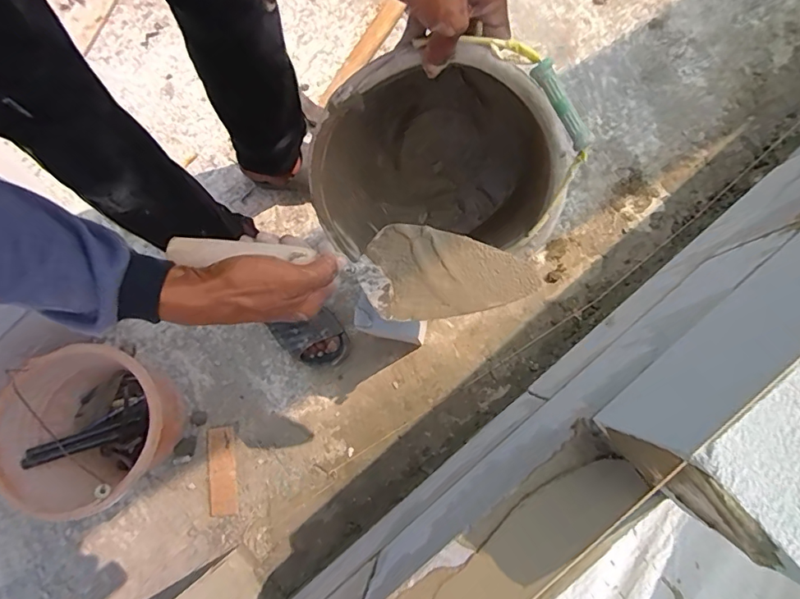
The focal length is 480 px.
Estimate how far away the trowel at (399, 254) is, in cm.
43.9
